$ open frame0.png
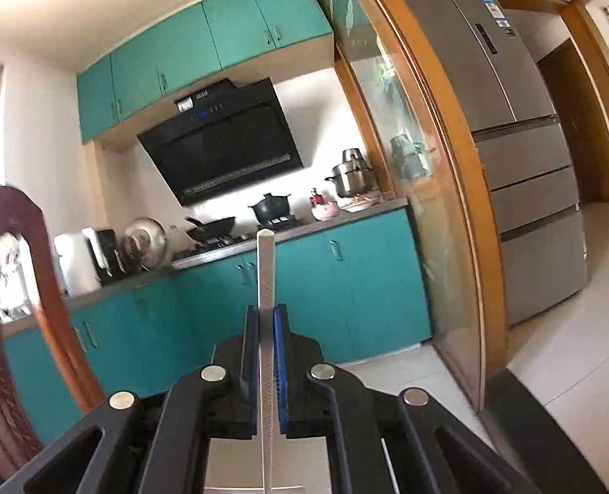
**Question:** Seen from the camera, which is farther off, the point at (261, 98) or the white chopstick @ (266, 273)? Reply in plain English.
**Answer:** It's the point at (261, 98).

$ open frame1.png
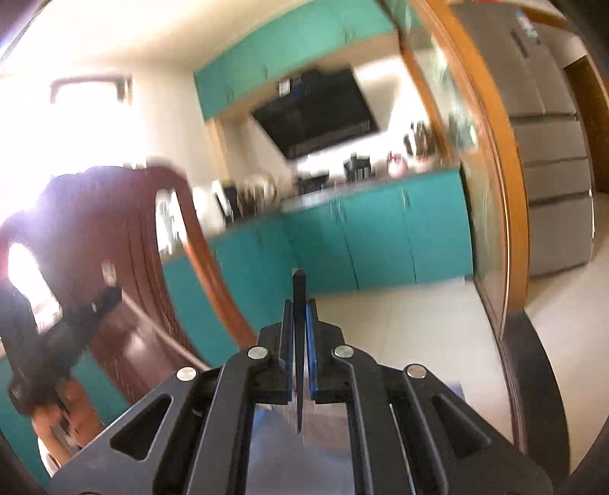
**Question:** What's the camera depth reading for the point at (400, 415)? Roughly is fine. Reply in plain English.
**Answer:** Maybe 0.06 m.

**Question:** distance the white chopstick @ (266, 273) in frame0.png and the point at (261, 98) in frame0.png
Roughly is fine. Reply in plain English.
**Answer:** It's about 1.68 m.

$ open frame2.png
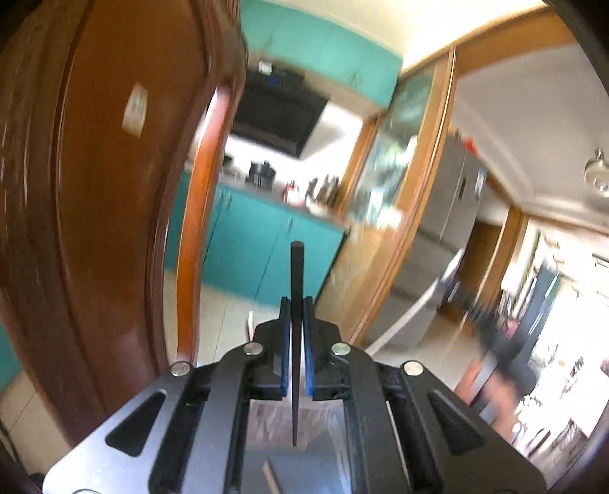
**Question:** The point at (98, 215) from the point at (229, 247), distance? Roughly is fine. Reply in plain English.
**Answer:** About 1.47 m apart.

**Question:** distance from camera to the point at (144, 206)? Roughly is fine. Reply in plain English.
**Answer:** That's 0.16 m.

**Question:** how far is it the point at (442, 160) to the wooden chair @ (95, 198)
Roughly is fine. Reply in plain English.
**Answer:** The distance is about 1.89 m.

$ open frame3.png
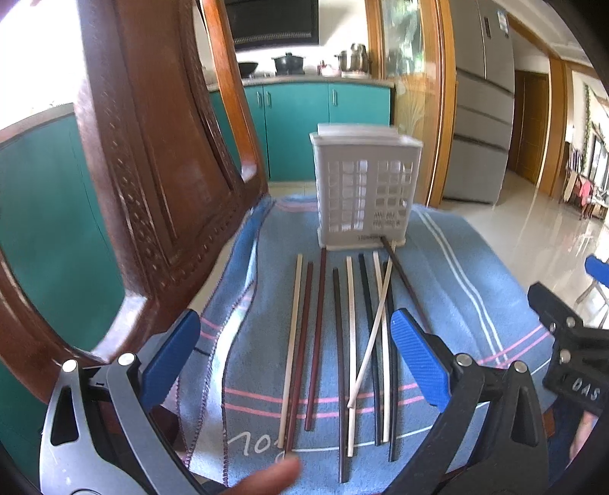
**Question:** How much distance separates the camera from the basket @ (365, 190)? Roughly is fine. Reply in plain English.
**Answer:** Around 0.29 m.

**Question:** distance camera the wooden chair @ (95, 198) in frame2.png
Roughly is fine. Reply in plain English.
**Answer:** Roughly 0.10 m.

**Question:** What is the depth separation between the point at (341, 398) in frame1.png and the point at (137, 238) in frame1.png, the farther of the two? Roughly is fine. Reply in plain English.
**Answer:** 0.26 m, approximately.

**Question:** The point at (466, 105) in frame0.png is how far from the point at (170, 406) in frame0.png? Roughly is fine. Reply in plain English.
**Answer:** Roughly 1.53 m.

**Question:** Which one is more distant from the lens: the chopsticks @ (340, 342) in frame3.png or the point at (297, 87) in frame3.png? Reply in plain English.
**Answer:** The point at (297, 87) in frame3.png is farther.

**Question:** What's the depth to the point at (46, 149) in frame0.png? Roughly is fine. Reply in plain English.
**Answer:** About 1.23 m.

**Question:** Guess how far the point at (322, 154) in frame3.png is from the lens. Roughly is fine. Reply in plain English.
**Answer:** I'd estimate 0.26 m.

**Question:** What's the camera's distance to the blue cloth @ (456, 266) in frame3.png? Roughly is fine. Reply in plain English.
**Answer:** Around 0.28 m.

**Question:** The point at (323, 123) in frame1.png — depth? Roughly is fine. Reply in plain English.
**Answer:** The camera is 1.69 m from the point at (323, 123) in frame1.png.

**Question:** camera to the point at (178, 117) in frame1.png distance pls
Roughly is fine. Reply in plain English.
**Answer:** Estimated at 1.58 m.

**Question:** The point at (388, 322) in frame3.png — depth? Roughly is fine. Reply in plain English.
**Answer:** About 0.23 m.

